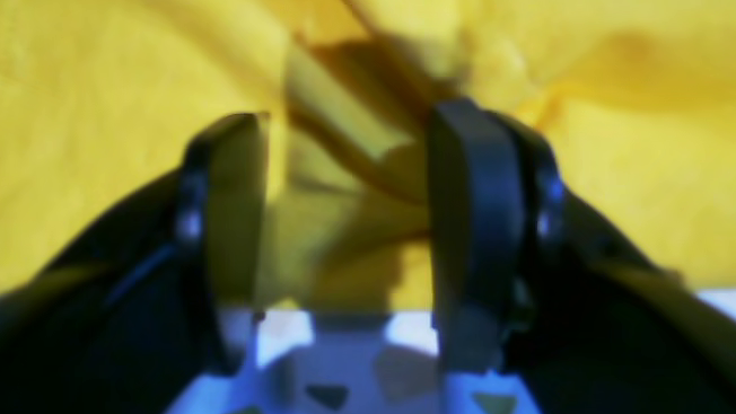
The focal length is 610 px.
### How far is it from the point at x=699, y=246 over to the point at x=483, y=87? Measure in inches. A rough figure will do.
2 in

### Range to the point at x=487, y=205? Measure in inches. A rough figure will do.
3 in

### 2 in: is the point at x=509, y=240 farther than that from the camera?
yes

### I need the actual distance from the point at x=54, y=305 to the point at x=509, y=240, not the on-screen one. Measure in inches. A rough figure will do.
2 in

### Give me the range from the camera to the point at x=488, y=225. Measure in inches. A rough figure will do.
3 in

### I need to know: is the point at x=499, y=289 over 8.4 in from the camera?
no

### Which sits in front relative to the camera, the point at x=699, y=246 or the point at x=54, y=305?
the point at x=54, y=305

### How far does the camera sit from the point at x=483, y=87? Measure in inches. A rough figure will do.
5 in

